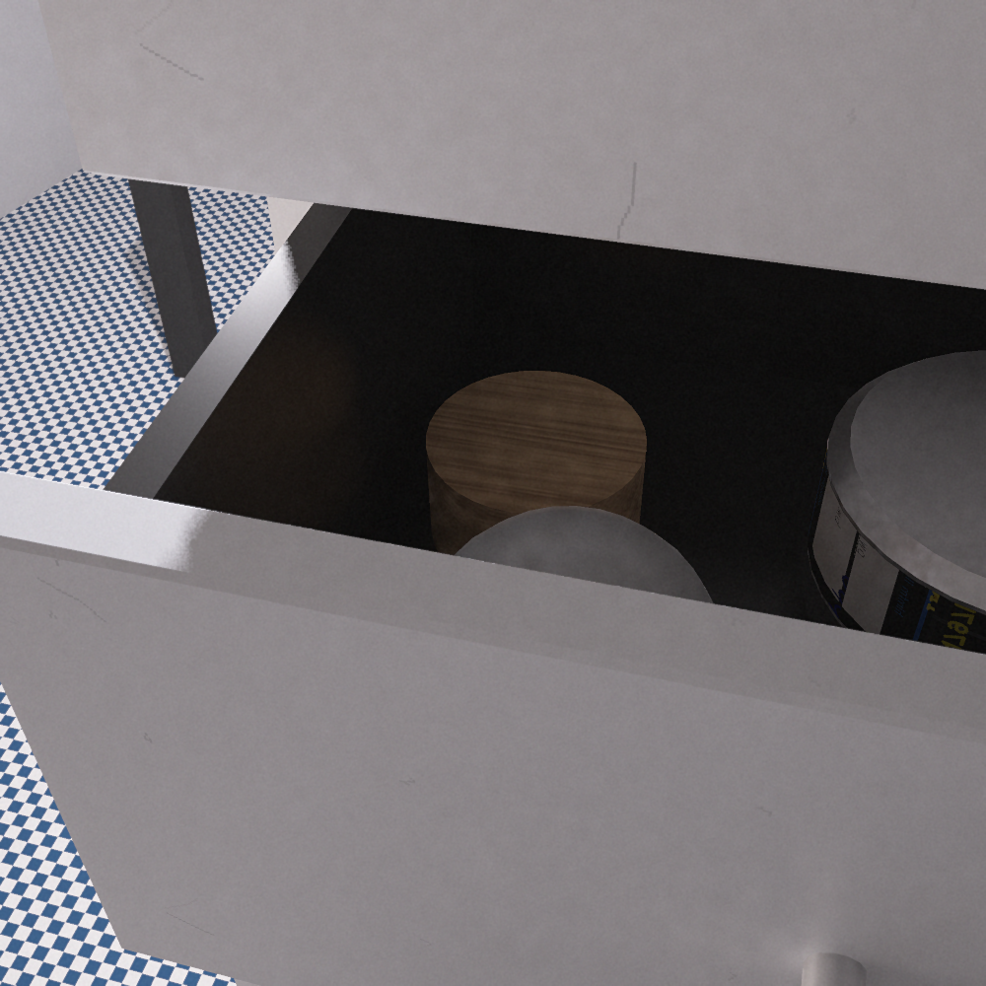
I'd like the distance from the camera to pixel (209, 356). 204 mm
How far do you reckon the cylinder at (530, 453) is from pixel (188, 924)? 120 mm
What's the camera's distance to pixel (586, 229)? 151 mm
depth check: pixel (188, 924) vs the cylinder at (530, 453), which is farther the cylinder at (530, 453)
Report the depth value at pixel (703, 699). 130 mm
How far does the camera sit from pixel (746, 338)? 327 mm
